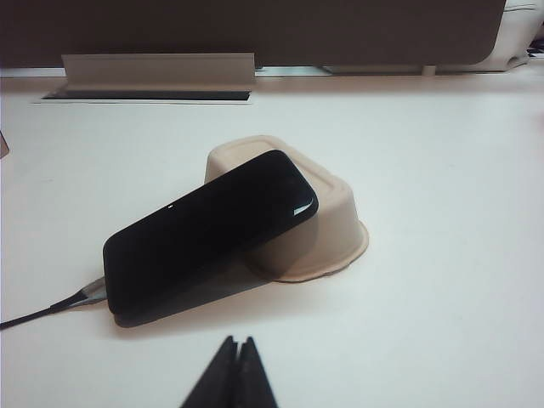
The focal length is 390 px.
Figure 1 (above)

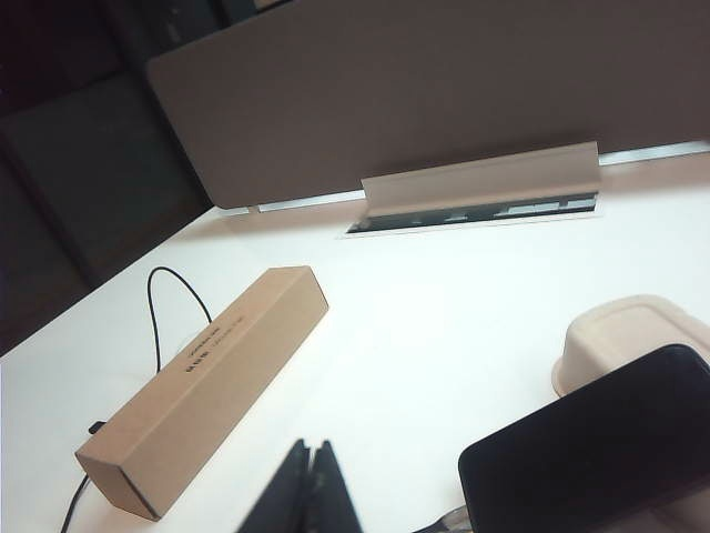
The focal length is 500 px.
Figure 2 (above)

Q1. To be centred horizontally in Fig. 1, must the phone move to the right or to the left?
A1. right

